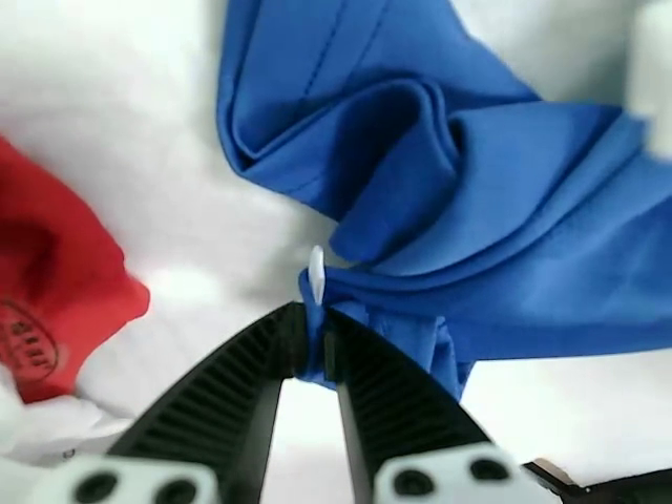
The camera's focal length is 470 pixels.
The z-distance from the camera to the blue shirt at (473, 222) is 0.118 meters.
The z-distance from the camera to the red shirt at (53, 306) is 0.118 meters.
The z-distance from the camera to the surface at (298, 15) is 0.092 meters.
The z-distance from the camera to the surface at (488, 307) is 0.137 meters.
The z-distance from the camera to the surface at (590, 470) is 0.246 meters.
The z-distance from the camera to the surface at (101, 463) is 0.075 meters.
